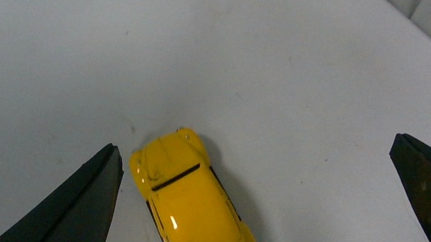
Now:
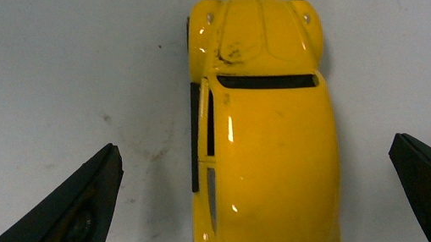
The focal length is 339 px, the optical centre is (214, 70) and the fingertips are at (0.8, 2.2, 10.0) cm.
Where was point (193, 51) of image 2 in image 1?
[138, 183]
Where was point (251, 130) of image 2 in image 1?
[175, 206]
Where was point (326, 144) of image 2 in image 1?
[213, 193]
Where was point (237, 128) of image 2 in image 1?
[168, 208]
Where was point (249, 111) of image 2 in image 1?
[171, 197]
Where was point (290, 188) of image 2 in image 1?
[202, 221]
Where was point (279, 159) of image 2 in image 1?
[193, 212]
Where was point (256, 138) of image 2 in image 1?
[179, 208]
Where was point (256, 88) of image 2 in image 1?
[171, 185]
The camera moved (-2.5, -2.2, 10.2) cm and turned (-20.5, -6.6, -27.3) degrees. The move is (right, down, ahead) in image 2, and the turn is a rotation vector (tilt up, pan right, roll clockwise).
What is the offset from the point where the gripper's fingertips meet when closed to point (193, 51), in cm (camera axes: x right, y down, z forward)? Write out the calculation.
In image 1: (138, 183)
Lens distortion: small, but the shift is too small to rely on once the turn is undone
Depth ≈ 10.8 cm
Right of the camera = (x - centre x) * depth / focal length = (193 - 214) * 10.8 / 339 = -0.7 cm
Down from the camera = (y - centre y) * depth / focal length = (51 - 70) * 10.8 / 339 = -0.6 cm
Offset = (right, down, depth) - fingertips = (-0.7, -0.6, 10.8) - (0.8, 2.2, 10.0) = (-1.5, -2.8, 0.8) cm
Is that point where the fingertips would close? no
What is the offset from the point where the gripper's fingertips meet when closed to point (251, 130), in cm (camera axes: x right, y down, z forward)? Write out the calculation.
In image 1: (175, 206)
Lens distortion: small
With the camera's turn undone = (175, 206) rotated by (20.5, 6.6, 27.3) degrees = (188, 60)
Shift in y = 60 - 130 = -70 px
Pixels from centre = 60 - 70 = -10 px
Depth = (focal length * move down - pixels from centre * move ahead) / shift = (339 * (-2.2) - (-10) * 10.2) / (-70) = (-745.8 - (-102)) / (-70) = -643.8 / (-70) = 9.2 cm
Right of the camera = (x - centre x) * depth / focal length = (251 - 214) * 9.2 / 339 = 1.0 cm
Down from the camera = (y - centre y) * depth / focal length = (130 - 70) * 9.2 / 339 = 1.6 cm
Offset = (right, down, depth) - fingertips = (1.0, 1.6, 9.2) - (0.8, 2.2, 10.0) = (0.2, -0.6, -0.8) cm
Is that point where the fingertips would close? yes
